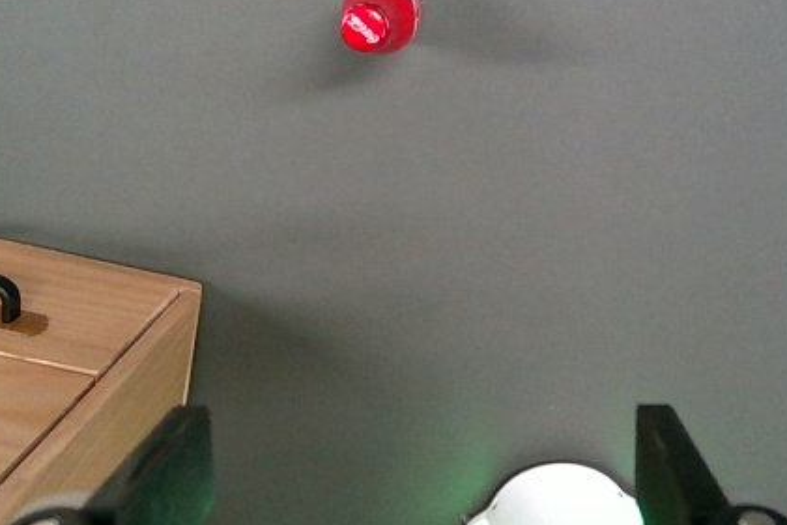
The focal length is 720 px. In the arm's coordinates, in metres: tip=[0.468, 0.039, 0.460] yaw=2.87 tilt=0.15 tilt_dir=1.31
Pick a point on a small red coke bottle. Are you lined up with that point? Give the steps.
Small red coke bottle: at (384, 6)
Spot straight below the gripper: (449, 84)
Error right in the image: about -0.034 m
Error up in the image: about 0.071 m
Image right, in the arm's axes = (cos(yaw), sin(yaw)) = (cos(2.87), sin(2.87)) = (-0.963, 0.268)
Image up, in the arm's axes = (-sin(yaw), cos(yaw)) = (-0.268, -0.963)
Move = error right * image right + error up * image up = -0.034 * (-0.963, 0.268) + 0.071 * (-0.268, -0.963) = (0.014, -0.077) m
Target = tip + move = (0.468, 0.039) + (0.014, -0.077) = (0.482, -0.038) m
Length of the move = sqrt(0.014^2 + (-0.077)^2) = 0.078 m
Lined up (within 0.02 m)? 0.078 >= 0.02, so no
